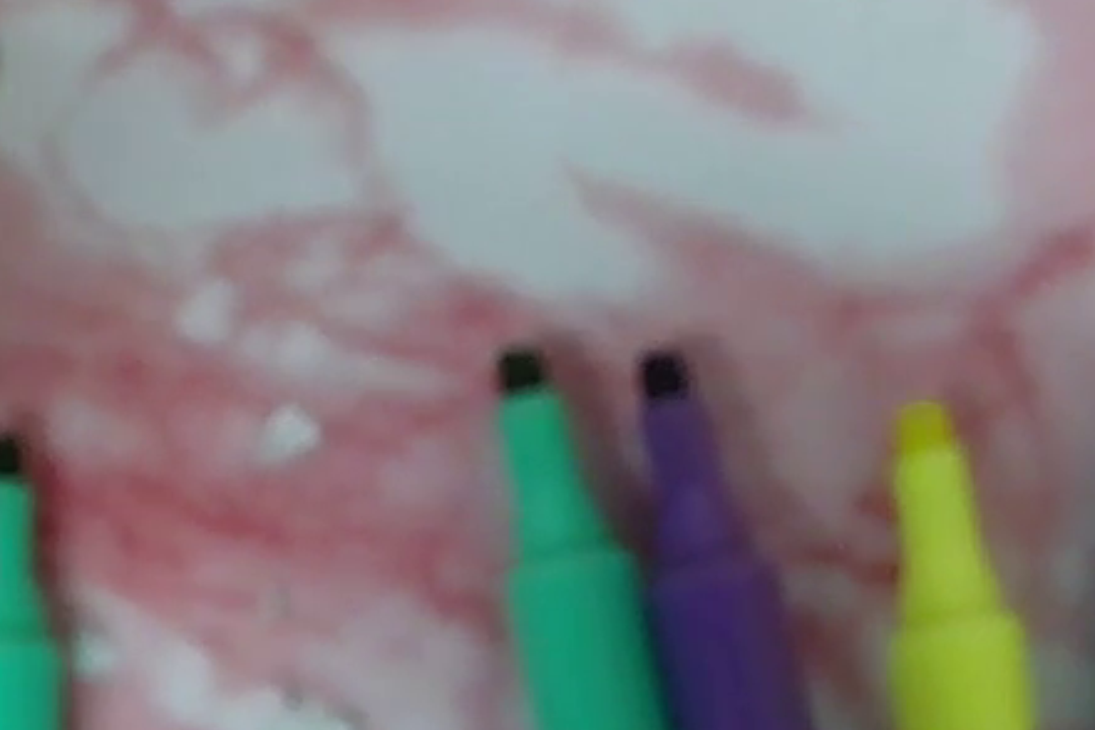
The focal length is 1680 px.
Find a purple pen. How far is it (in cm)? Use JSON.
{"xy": [733, 681], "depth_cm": 17.0}
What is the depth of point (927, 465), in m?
0.175
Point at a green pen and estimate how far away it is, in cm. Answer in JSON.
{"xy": [3, 674], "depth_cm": 18.7}
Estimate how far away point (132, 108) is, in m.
0.219
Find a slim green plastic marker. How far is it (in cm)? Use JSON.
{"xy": [579, 612], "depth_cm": 17.6}
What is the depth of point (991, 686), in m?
0.164
